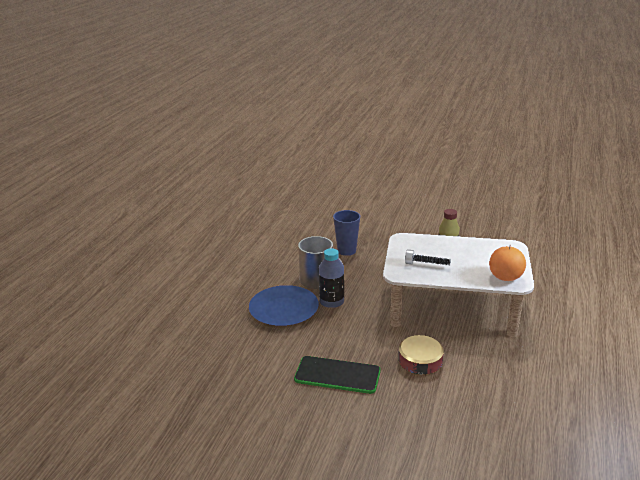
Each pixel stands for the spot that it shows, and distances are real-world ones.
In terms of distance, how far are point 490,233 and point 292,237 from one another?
20.15 inches

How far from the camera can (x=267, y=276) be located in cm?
159.9

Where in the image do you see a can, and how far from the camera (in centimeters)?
(420, 355), 128.1 centimeters

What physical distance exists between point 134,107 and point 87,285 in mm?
1309

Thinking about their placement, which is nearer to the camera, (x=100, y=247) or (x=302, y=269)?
(x=302, y=269)

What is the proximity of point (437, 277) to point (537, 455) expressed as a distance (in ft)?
1.296

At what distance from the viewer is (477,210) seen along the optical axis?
187.1cm

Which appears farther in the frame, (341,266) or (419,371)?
(341,266)

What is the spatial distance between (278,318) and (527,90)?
5.983 feet

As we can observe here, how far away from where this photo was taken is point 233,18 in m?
4.166

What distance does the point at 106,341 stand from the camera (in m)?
1.395

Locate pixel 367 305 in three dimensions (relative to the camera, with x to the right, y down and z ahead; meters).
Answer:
(0.104, 0.143, 1.488)

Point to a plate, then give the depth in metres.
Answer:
[283,305], 1.487 metres

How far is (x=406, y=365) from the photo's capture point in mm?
1286

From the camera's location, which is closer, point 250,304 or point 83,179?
point 250,304

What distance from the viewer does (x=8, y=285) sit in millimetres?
1587

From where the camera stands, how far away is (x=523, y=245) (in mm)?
1469

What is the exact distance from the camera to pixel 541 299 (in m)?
1.494

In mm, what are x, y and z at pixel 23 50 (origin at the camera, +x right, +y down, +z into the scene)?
(-1555, -994, 3566)
